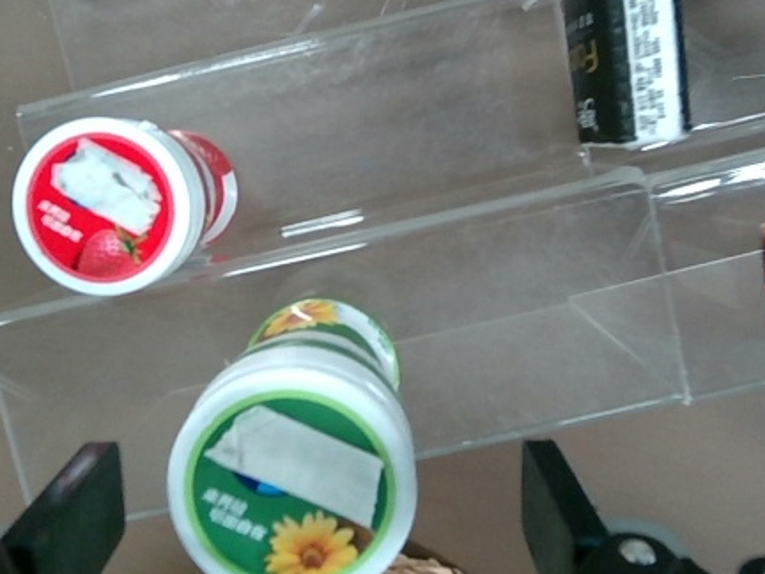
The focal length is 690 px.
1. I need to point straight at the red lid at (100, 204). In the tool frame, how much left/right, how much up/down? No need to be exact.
0.07 metres to the left and 0.05 metres up
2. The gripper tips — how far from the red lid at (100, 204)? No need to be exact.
0.10 metres
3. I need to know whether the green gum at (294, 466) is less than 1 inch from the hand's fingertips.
yes
